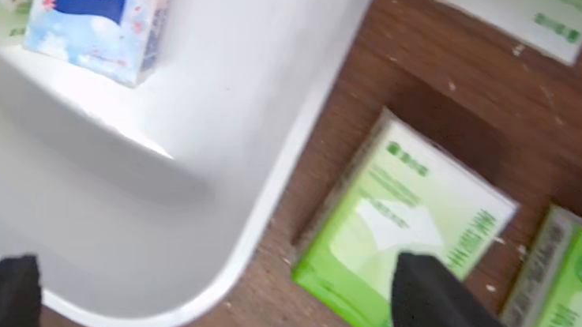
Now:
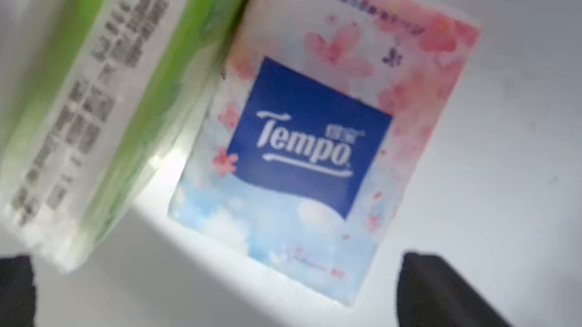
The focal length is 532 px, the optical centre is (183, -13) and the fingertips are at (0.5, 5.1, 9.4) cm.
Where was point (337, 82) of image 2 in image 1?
out of view
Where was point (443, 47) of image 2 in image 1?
out of view
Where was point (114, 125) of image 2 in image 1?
out of view
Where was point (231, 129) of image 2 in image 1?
out of view
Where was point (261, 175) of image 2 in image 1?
[69, 6]
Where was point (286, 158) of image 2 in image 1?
out of view
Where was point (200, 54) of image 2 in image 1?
out of view
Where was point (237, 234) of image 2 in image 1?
[60, 47]
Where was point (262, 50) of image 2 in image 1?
out of view
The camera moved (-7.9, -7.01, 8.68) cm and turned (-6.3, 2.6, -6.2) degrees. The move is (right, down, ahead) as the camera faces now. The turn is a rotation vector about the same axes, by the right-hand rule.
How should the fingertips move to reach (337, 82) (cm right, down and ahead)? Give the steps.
Same point in image 1: out of view, so can't triangulate
Estimated depth ≈ 13.3 cm
Right of the camera ≈ 3.8 cm
Down from the camera ≈ 2.2 cm
Offset = (right, down, depth) - fingertips = (3.8, 2.2, 13.3) - (0.5, 5.1, 9.4) = (3.3, -2.9, 3.9) cm
Would closing now pinch that exact spot? no
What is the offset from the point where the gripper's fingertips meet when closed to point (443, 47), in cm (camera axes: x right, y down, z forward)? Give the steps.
Same point in image 1: out of view, so can't triangulate
Estimated depth ≈ 13.2 cm
Right of the camera = (x - centre x) · depth / focal length = (443 - 183) · 13.2 / 532 = 6.5 cm
Down from the camera = (y - centre y) · depth / focal length = (47 - (-13)) · 13.2 / 532 = 1.5 cm
Offset = (right, down, depth) - fingertips = (6.5, 1.5, 13.2) - (0.5, 5.1, 9.4) = (6.0, -3.6, 3.8) cm
Would closing now pinch that exact spot? no
